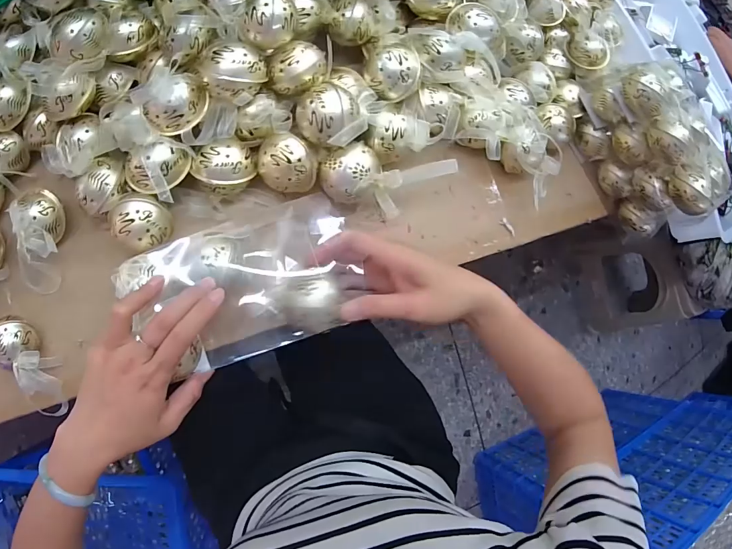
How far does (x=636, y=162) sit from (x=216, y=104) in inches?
17.65

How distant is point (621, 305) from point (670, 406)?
1.354 ft

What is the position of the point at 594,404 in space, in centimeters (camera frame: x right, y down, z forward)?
(23.8, 12.5, 36.0)

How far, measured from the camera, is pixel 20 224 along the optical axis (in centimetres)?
27.0

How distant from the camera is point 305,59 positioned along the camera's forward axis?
12.57 inches

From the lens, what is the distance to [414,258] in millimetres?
343

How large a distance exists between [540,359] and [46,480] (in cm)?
44.9

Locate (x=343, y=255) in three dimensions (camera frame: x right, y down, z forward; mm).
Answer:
(-19, -16, 341)

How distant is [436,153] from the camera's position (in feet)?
1.378

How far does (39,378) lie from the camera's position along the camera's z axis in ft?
0.906

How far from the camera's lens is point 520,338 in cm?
35.5

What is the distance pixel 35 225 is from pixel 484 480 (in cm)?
129.6

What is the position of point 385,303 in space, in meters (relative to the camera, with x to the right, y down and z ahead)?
(0.015, 0.023, 0.332)

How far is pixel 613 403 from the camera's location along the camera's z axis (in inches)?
45.53

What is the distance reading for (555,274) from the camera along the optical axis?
1345mm

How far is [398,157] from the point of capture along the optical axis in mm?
380

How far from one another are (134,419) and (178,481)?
0.439 metres

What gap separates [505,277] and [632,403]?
2.038ft
